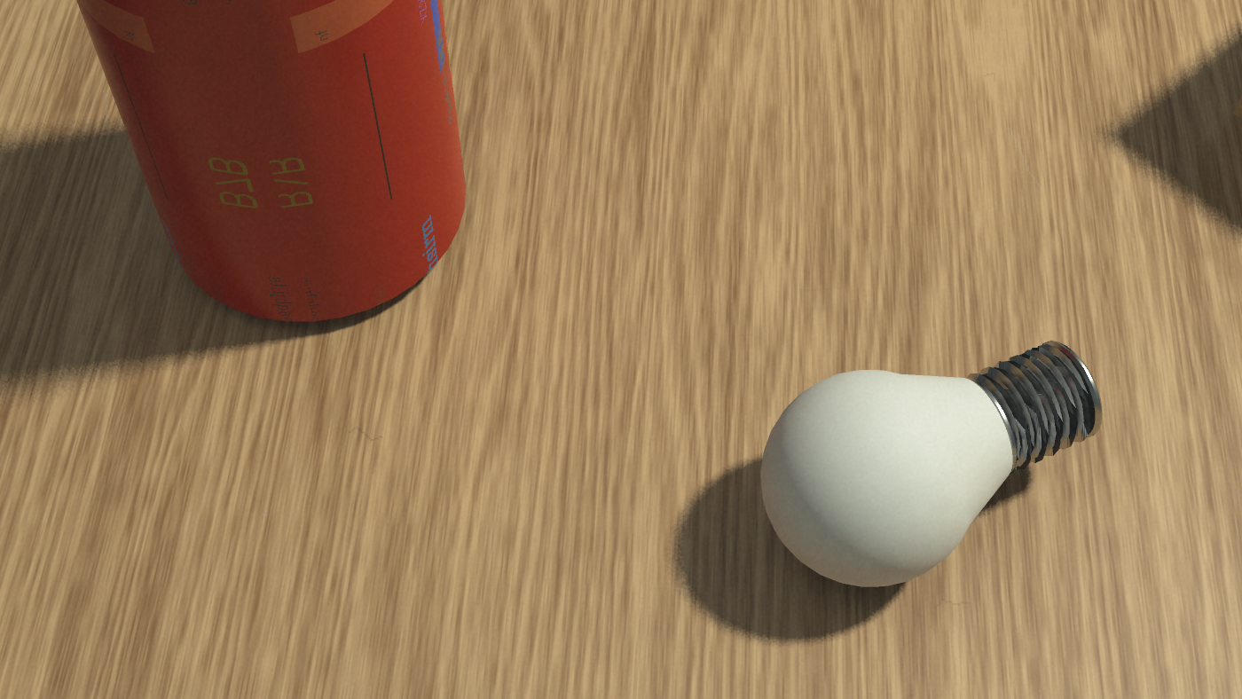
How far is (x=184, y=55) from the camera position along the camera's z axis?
0.357 meters

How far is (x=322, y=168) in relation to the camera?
39.1 cm

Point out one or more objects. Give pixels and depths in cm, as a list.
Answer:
- bulb (914,459): 36.8 cm

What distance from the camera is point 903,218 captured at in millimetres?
465

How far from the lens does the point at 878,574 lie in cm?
37.7

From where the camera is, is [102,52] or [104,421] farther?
[104,421]

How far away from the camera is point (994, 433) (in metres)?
0.383

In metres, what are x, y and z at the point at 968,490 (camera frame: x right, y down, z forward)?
(0.078, 0.032, 0.376)

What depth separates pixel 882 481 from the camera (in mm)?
366

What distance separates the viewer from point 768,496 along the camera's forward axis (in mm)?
385

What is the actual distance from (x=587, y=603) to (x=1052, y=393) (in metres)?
0.121

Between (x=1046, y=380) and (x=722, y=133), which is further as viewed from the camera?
(x=722, y=133)

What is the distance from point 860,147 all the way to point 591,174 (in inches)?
3.06

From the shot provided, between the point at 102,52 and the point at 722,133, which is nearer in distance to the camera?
the point at 102,52

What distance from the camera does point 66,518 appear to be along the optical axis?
1.360 feet

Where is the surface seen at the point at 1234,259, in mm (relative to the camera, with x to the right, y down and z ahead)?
(168, -25, 457)

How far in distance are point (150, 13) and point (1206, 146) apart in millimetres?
296

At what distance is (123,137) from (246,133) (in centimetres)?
12.2
